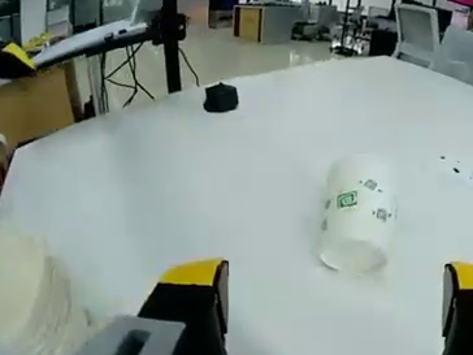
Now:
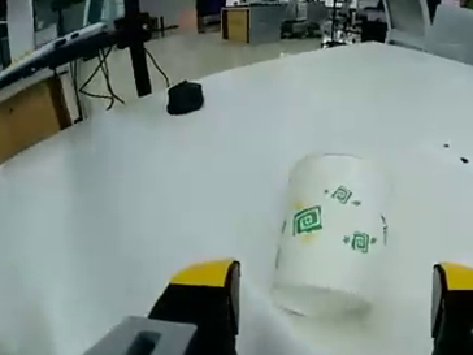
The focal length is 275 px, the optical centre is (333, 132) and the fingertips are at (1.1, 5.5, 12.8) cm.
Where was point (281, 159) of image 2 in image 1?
[311, 160]
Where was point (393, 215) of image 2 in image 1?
[399, 208]
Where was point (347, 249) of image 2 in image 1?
[375, 219]
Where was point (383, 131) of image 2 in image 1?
[394, 142]
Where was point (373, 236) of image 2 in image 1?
[390, 212]
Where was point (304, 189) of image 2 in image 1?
[345, 178]
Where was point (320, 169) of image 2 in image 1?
[356, 165]
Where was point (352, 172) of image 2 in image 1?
[378, 169]
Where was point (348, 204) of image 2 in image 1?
[375, 191]
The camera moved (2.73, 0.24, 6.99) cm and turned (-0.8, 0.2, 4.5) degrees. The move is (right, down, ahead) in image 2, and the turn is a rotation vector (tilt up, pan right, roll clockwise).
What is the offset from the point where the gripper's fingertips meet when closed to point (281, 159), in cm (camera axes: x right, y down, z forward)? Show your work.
Same point in image 1: (311, 160)
Lens distortion: small
Corrected for the turn = (311, 160) rotated by (0.8, -0.2, -4.5) degrees = (312, 158)
Shift in x = 312 - 281 = 31 px
Pixels from centre = 312 - 333 = -21 px
Depth = (focal length × move right - pixels from centre × move ahead) / shift = (275 × 2.73 - (-21) × 6.99) / 31 = (750.75 - (-146.79)) / 31 = 897.54 / 31 = 29.0 cm
Right of the camera = (x - centre x) × depth / focal length = (281 - 333) × 29.0 / 275 = -5.5 cm
Down from the camera = (y - centre y) × depth / focal length = (159 - 132) × 29.0 / 275 = 2.8 cm
Offset = (right, down, depth) - fingertips = (-5.5, 2.8, 29.0) - (1.1, 5.5, 12.8) = (-6.6, -2.7, 16.2) cm
Between the fingers? no
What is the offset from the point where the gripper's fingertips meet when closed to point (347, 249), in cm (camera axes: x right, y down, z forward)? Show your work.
Same point in image 1: (375, 219)
Lens distortion: small
Corrected for the turn = (375, 219) rotated by (0.8, -0.2, -4.5) degrees = (380, 211)
Shift in y = 211 - 249 = -38 px
Pixels from centre = 211 - 132 = 79 px
Depth = (focal length × move down - pixels from centre × move ahead) / shift = (275 × 0.24 - 79 × 6.99) / (-38) = (66 - 552.21) / (-38) = -486.21 / (-38) = 12.8 cm
Right of the camera ≈ 0.7 cm
Down from the camera ≈ 5.8 cm
Offset = (right, down, depth) - fingertips = (0.7, 5.8, 12.8) - (1.1, 5.5, 12.8) = (-0.4, 0.3, 0.0) cm
Between the fingers? yes
